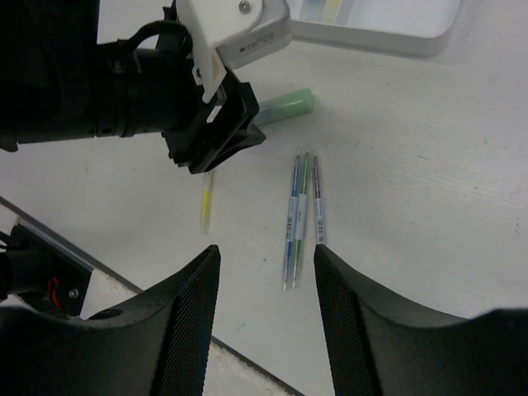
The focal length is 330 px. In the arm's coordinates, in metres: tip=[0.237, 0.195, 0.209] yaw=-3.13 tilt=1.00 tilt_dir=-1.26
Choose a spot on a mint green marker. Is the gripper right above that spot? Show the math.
Mint green marker: at (303, 198)
Where the gripper would land: (350, 230)
Gap right in the picture ≈ -0.049 m
Gap up in the picture ≈ 0.034 m
Picture right, in the arm's axes = (cos(yaw), sin(yaw)) = (cos(-3.13), sin(-3.13)) = (-1.000, -0.012)
Picture up, in the arm's axes = (-sin(yaw), cos(yaw)) = (0.012, -1.000)
Move = gap right * picture right + gap up * picture up = -0.049 * (-1.000, -0.012) + 0.034 * (0.012, -1.000) = (0.049, -0.033) m
Goal = tip + move = (0.237, 0.195) + (0.049, -0.033) = (0.286, 0.162) m
Length of the move = sqrt(0.049^2 + (-0.033)^2) = 0.059 m
Lined up (within 0.02 m)? 0.059 >= 0.02, so no
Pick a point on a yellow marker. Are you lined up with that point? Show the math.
Yellow marker: at (208, 181)
Where the gripper would land: (350, 230)
Gap right in the picture ≈ -0.172 m
Gap up in the picture ≈ 0.057 m
Picture right, in the arm's axes = (cos(yaw), sin(yaw)) = (cos(-3.13), sin(-3.13)) = (-1.000, -0.012)
Picture up, in the arm's axes = (-sin(yaw), cos(yaw)) = (0.012, -1.000)
Move = gap right * picture right + gap up * picture up = -0.172 * (-1.000, -0.012) + 0.057 * (0.012, -1.000) = (0.173, -0.055) m
Goal = tip + move = (0.237, 0.195) + (0.173, -0.055) = (0.410, 0.140) m
Length of the move = sqrt(0.173^2 + (-0.055)^2) = 0.182 m
Lined up (within 0.02 m)? 0.182 >= 0.02, so no
